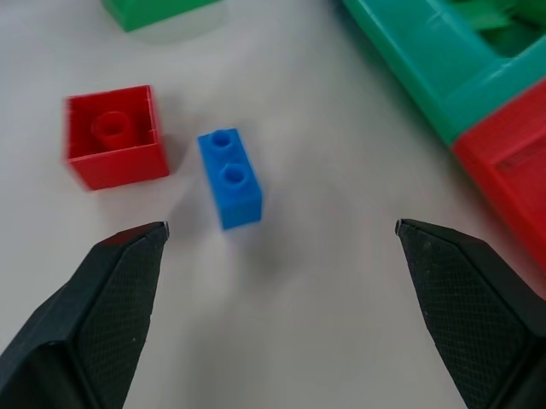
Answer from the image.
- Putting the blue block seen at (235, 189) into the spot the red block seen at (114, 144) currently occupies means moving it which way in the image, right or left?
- left
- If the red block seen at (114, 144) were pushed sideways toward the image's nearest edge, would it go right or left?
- left
